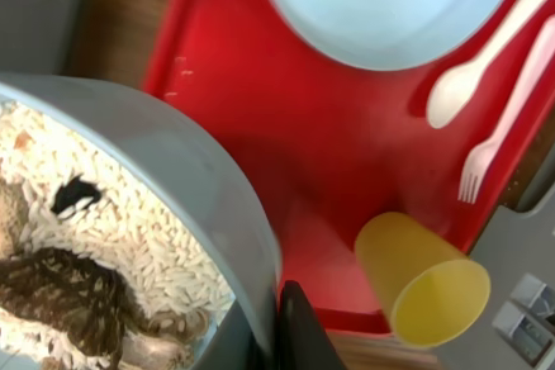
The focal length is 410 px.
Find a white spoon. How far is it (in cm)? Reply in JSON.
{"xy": [456, 85], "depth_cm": 29.6}
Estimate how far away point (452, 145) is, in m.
0.33
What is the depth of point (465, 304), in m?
0.29
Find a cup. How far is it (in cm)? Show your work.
Position in the image: (454, 287)
Endpoints: (388, 318), (443, 240)
Apparent size = √((443 − 388)² + (318 − 240)²) = 95 px
True size ≈ 6.7 cm
Distance from the camera = focal length × true size ÷ apparent size = 410 × 6.7 ÷ 95 = 28.9 cm
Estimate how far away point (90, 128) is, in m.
0.07
